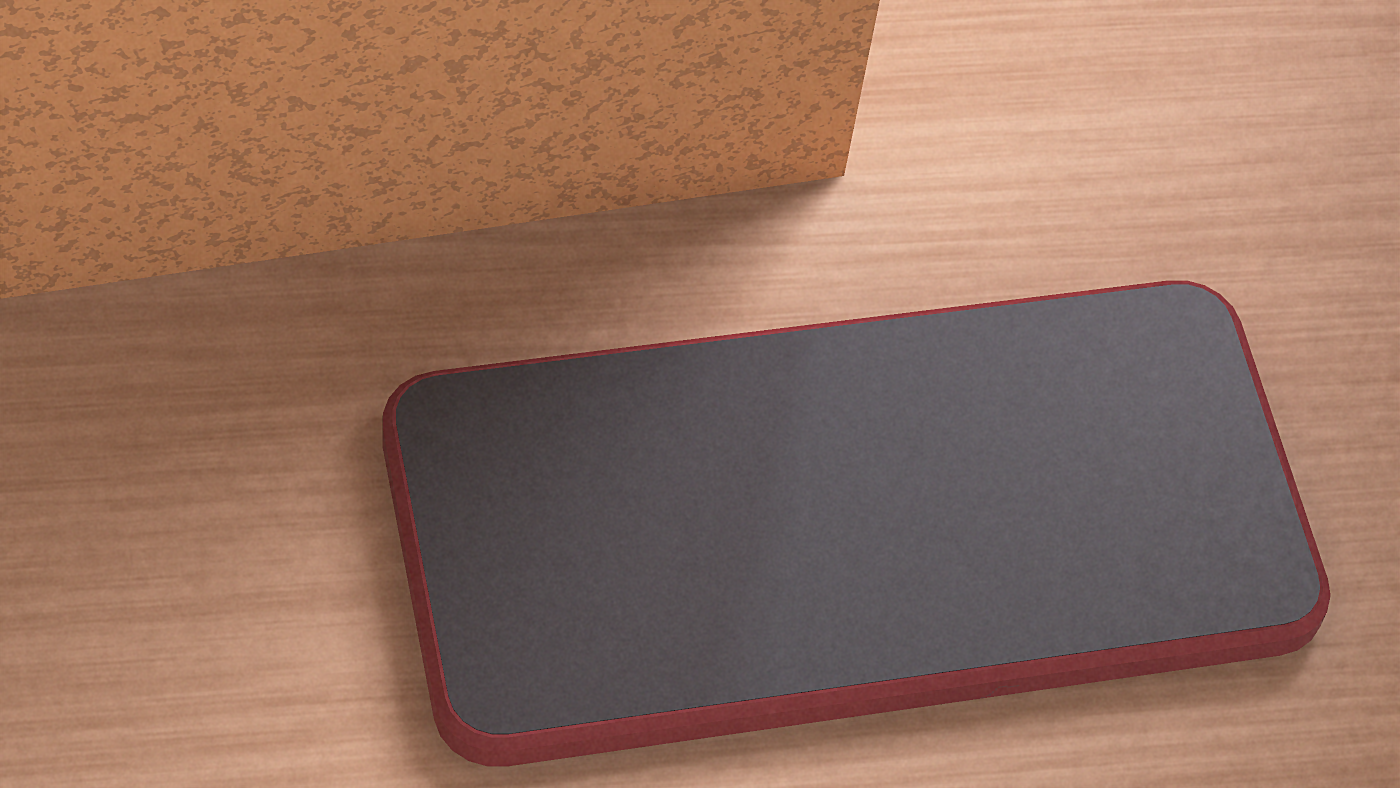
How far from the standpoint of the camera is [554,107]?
1.945 feet

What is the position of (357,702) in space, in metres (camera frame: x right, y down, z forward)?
(-0.052, 0.047, 0.566)

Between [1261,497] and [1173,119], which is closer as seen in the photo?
[1261,497]

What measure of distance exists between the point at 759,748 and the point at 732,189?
10.4 centimetres

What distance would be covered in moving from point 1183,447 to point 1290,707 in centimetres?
4.5

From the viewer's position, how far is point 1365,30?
2.152 feet

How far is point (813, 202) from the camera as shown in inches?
24.60

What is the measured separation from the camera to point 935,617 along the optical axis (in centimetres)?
57.4

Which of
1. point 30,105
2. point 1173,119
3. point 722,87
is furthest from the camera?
point 1173,119

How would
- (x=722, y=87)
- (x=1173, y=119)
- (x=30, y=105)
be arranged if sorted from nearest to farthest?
(x=30, y=105)
(x=722, y=87)
(x=1173, y=119)

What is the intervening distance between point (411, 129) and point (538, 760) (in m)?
0.10

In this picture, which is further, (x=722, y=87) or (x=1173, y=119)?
(x=1173, y=119)

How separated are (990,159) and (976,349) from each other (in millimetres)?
46

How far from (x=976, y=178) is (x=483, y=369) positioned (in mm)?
96

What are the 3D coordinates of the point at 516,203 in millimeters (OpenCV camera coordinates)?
(-30, -31, 612)

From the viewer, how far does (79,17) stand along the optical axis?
0.55m

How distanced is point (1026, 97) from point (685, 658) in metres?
0.13

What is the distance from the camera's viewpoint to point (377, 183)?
598 mm

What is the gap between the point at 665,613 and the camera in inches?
22.44

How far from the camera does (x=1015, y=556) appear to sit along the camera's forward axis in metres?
0.58

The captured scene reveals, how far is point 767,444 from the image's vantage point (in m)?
0.59

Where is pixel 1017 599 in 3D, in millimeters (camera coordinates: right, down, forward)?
(49, 32, 577)
